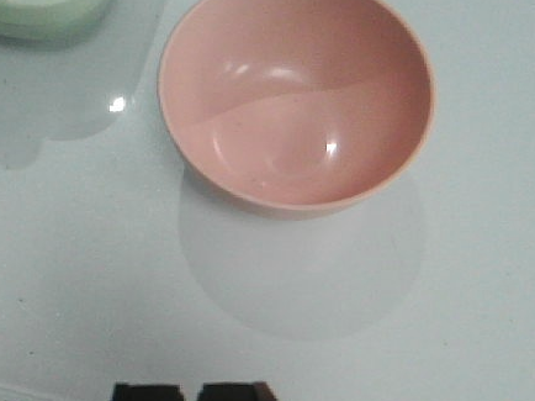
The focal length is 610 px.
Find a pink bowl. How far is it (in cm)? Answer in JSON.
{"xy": [297, 85], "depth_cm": 35.2}
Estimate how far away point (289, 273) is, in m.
0.330
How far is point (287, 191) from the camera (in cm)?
33.1
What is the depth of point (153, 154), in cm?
35.4
